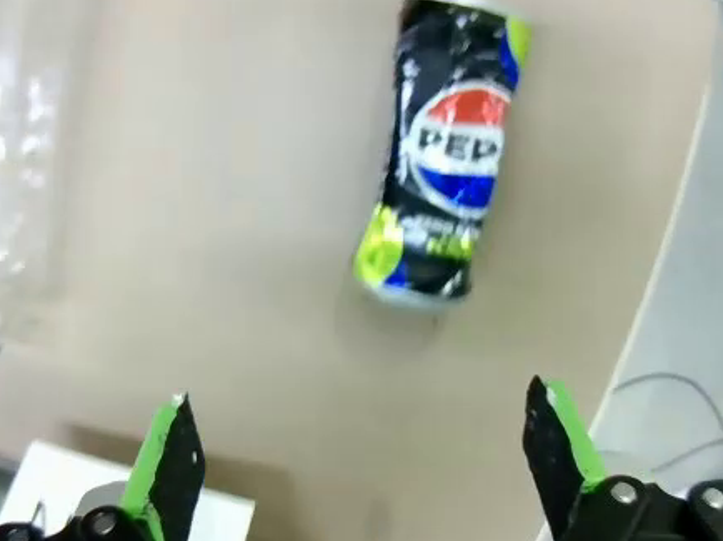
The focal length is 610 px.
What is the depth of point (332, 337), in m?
0.28
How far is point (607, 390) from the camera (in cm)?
27.9
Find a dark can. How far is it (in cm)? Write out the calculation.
Location: (462, 47)
Edge pixels: (392, 141), (499, 161)
Size in the image = √((499 − 392)² + (161 − 141)²) = 109 px
True size ≈ 4.0 cm
Distance = focal length × true size ÷ size in the image = 610 × 4.0 ÷ 109 = 22.4 cm
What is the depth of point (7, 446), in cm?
32.4
